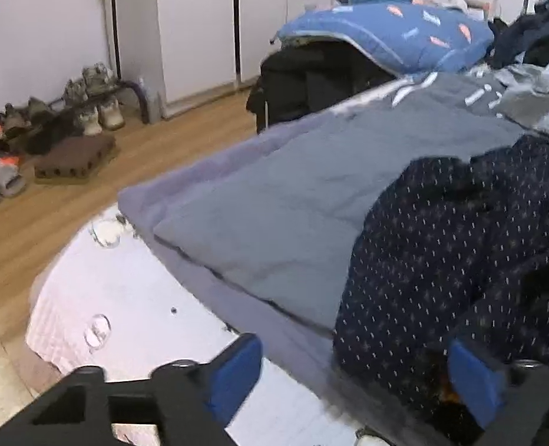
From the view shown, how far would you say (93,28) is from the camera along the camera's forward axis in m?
1.771

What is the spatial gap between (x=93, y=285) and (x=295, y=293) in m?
0.194

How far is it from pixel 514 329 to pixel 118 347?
298 mm

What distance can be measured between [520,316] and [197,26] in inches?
70.77

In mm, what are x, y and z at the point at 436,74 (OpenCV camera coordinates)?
(265, -255, 680)

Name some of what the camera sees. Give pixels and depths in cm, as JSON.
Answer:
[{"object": "white patterned sheet", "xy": [138, 306], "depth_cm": 37.2}, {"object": "low rack", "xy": [50, 124], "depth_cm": 157.6}, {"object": "crumpled navy garment", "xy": [509, 247], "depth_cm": 24.6}, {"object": "blue pillow", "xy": [392, 29], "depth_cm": 88.7}, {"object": "grey quilt", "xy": [274, 188], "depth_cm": 45.2}]

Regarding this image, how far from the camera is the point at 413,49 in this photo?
857 mm

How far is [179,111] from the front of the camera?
1.858 m

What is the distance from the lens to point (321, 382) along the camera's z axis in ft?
0.981

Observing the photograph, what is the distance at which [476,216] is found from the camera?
0.266m

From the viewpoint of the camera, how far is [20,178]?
4.703 ft

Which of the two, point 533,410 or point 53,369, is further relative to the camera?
point 53,369

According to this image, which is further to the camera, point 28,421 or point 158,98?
point 158,98

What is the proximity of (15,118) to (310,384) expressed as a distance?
5.354 feet

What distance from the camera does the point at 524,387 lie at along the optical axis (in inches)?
3.05

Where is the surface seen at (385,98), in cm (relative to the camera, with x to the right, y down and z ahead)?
(16.6, -19.3, 64.3)

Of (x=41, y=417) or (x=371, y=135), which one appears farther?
(x=371, y=135)

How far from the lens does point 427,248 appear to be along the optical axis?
0.888 ft
